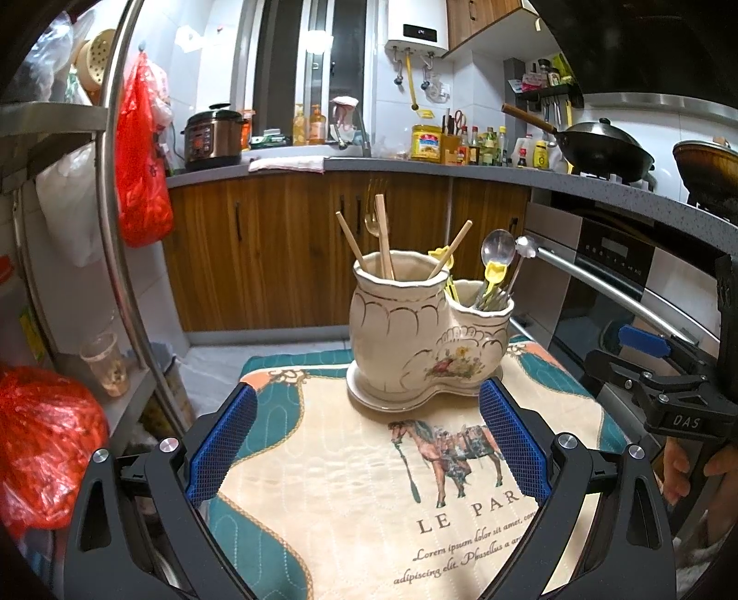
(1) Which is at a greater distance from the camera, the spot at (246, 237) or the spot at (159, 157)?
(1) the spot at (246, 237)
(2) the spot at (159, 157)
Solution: 1
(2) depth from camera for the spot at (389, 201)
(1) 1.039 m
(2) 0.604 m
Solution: 1
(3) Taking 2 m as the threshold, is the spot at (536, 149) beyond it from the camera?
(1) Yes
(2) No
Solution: 2
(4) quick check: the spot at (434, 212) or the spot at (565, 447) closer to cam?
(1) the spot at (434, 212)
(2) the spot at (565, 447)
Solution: 2
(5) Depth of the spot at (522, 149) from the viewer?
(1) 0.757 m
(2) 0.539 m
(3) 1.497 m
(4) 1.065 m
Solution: 4
